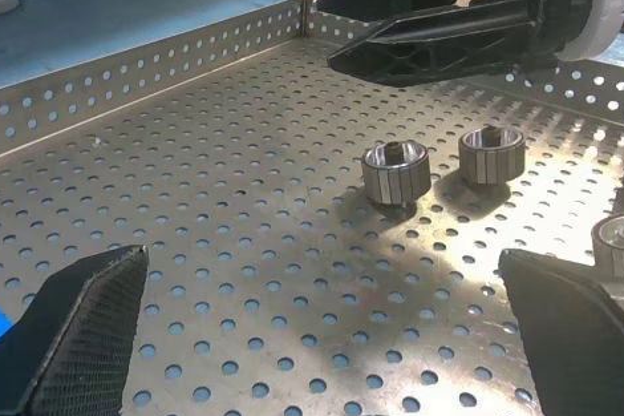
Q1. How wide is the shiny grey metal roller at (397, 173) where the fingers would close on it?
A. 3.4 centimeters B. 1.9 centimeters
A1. A. 3.4 centimeters

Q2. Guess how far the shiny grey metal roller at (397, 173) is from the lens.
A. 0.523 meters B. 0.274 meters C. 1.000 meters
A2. B. 0.274 meters

